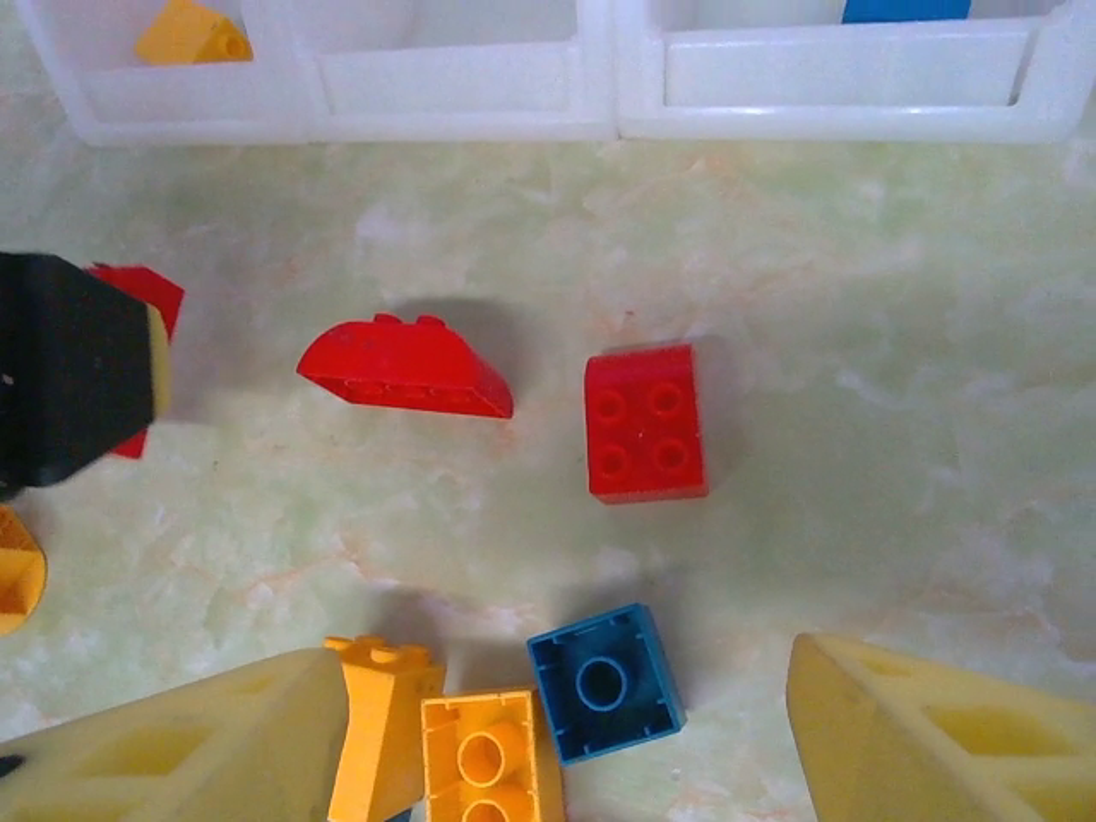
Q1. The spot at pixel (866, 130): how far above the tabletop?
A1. About 2.9 cm.

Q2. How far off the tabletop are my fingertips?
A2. About 10.4 cm.

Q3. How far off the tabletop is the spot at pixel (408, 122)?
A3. About 3.3 cm.

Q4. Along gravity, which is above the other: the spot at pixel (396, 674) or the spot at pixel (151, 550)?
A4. The spot at pixel (396, 674).

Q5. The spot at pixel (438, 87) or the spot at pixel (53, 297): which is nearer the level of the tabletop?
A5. The spot at pixel (438, 87).

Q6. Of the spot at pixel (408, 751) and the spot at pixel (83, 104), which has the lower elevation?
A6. The spot at pixel (408, 751).

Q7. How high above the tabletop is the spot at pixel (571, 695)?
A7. About 1.7 cm.

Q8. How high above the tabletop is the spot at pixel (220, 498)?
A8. About 0.0 cm.

